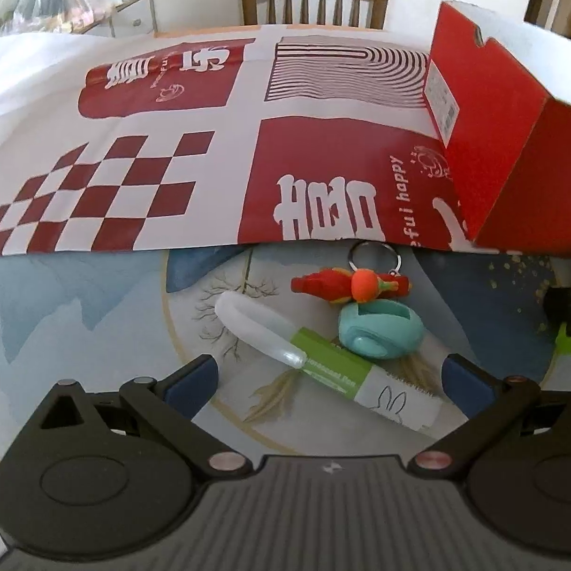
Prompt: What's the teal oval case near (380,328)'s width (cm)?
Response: I'd estimate 2.7 cm.

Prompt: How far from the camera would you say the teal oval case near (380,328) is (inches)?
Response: Roughly 5.8 in.

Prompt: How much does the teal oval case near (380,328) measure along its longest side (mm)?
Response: That's around 38 mm.

